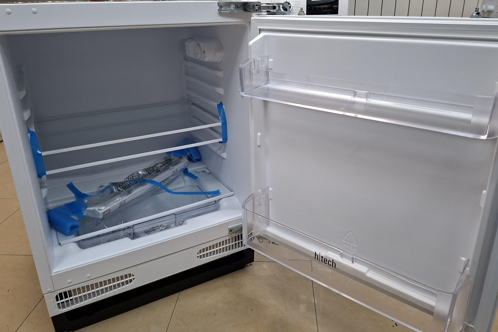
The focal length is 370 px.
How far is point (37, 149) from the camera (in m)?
0.875
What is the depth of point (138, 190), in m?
1.191
